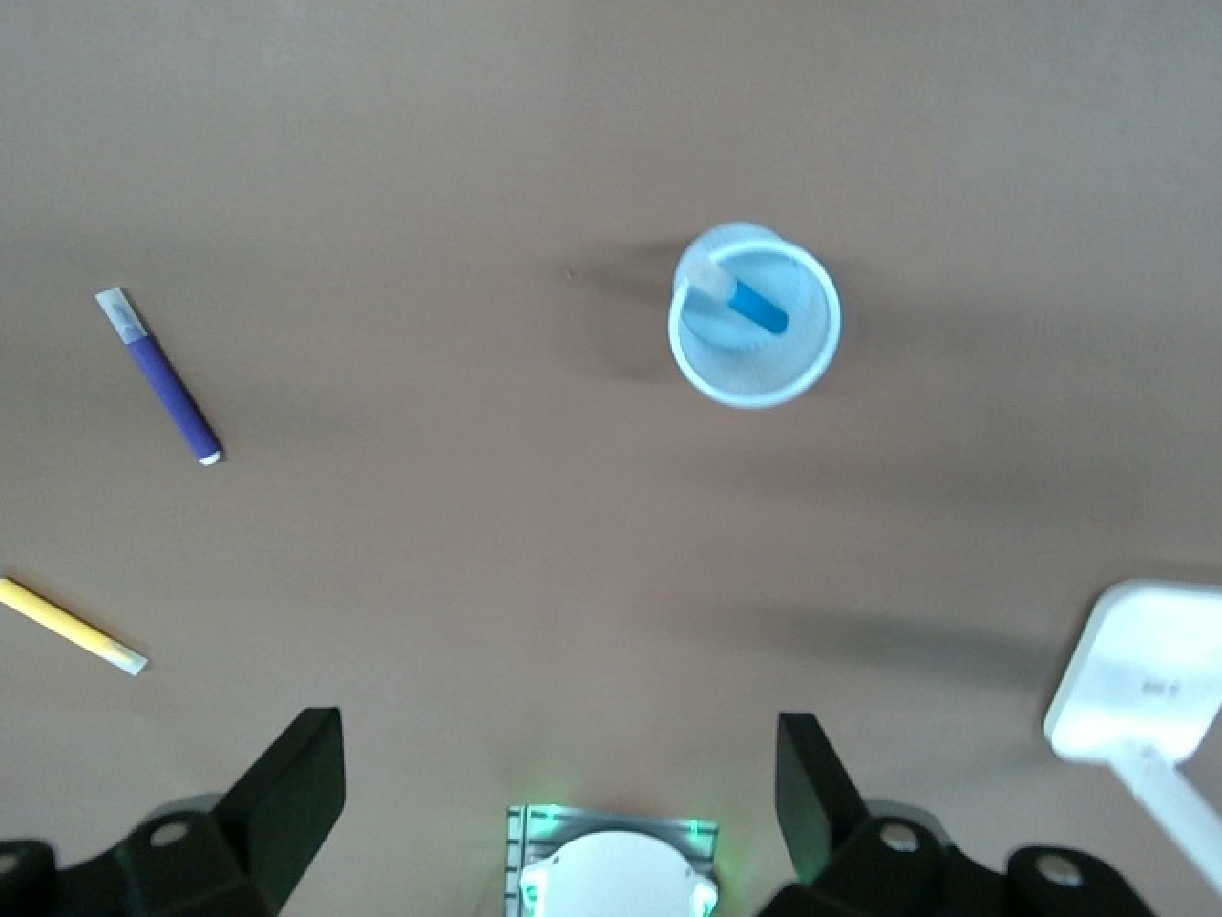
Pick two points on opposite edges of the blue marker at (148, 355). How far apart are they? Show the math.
Actual span ~ 13.2 cm
Opposite edges: (107, 290), (215, 461)
Apparent span = sqrt((215 - 107)**2 + (461 - 290)**2) = 202 px
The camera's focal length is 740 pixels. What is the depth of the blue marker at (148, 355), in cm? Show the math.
Depth = focal length * actual span / apparent span = 740 * 13.2 / 202 = 48.4 cm
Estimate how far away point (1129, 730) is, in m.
0.58
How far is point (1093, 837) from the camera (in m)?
0.67
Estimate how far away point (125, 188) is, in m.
0.47
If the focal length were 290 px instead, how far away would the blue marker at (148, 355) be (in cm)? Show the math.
Depth = focal length * actual span / apparent span = 290 * 13.2 / 202 = 19.0 cm
